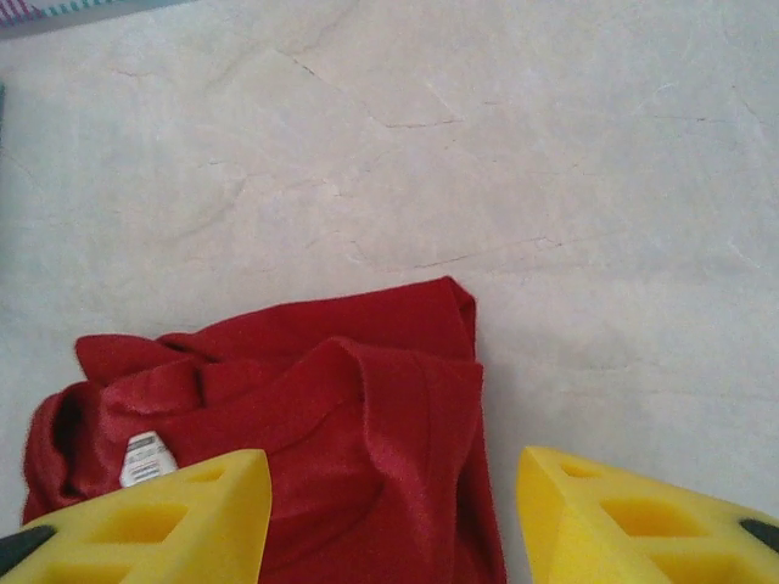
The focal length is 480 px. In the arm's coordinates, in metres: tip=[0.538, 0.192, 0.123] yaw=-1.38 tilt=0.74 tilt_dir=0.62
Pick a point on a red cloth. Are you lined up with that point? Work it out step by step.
Red cloth: pixel (356, 389)
Where the gripper would land if lowered straight down: (458, 444)
Gap right in the picture ≈ -0.031 m
Gap up in the picture ≈ 0.017 m
Picture right, in the arm's axes = (cos(yaw), sin(yaw)) = (cos(-1.38), sin(-1.38)) = (0.190, -0.982)
Picture up, in the arm's axes = (-sin(yaw), cos(yaw)) = (0.982, 0.190)
Move = gap right · picture right + gap up · picture up = -0.031 · (0.190, -0.982) + 0.017 · (0.982, 0.190) = (0.011, 0.034) m
New position = tip + move = (0.538, 0.192) + (0.011, 0.034) = (0.549, 0.226) m
Distance to move = √(0.011² + 0.034²) = 0.036 m
Lined up (within 0.02 m)? 0.036 ≥ 0.02, so no
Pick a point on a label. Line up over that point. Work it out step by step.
Label: pixel (150, 459)
Where the gripper would land if lowered straight down: (458, 444)
Gap right in the picture ≈ -0.113 m
Gap up in the picture ≈ -0.008 m
Picture right, in the arm's axes = (cos(yaw), sin(yaw)) = (cos(-1.38), sin(-1.38)) = (0.190, -0.982)
Picture up, in the arm's axes = (-sin(yaw), cos(yaw)) = (0.982, 0.190)
Move = gap right · picture right + gap up · picture up = -0.113 · (0.190, -0.982) + (-0.008) · (0.982, 0.190) = (-0.029, 0.109) m
New position = tip + move = (0.538, 0.192) + (-0.029, 0.109) = (0.509, 0.301) m
Distance to move = √((-0.029)² + 0.109²) = 0.113 m
Already lined up (within 0.02 m)? 0.113 ≥ 0.02, so no
